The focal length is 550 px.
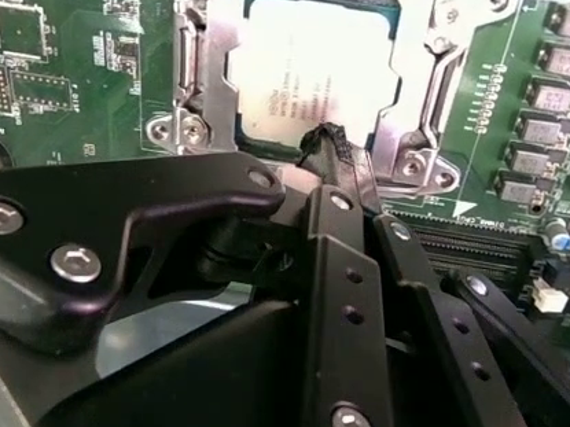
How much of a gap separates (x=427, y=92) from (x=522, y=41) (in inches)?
1.17

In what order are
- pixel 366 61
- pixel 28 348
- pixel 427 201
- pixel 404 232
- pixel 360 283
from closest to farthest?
pixel 28 348, pixel 360 283, pixel 404 232, pixel 366 61, pixel 427 201

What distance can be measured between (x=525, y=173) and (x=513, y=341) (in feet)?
0.257

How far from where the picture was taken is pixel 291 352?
3.22 inches

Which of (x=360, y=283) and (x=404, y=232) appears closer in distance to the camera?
(x=360, y=283)

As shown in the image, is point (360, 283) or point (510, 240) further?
point (510, 240)

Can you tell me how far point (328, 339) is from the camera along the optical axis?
0.077m

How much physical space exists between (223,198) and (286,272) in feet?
0.073

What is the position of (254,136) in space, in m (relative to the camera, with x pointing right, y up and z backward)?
(-0.009, 0.024, -0.170)

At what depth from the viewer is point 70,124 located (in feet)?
0.610

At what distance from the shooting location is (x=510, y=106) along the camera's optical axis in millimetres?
162

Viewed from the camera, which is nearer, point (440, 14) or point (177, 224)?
point (177, 224)

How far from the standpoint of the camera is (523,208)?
17.9 centimetres

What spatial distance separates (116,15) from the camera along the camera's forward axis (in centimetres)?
16.4

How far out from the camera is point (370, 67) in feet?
0.508

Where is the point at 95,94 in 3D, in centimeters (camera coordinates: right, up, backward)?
(-6.2, 3.9, -17.9)

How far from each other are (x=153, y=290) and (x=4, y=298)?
3.9cm

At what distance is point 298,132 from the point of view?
0.167 m

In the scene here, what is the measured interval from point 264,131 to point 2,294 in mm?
109

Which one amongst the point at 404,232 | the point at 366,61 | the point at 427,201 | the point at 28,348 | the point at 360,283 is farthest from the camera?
the point at 427,201

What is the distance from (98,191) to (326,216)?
0.149ft

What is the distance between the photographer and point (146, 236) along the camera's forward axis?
9.3cm

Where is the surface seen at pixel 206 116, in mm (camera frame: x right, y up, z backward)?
(-24, 30, -170)
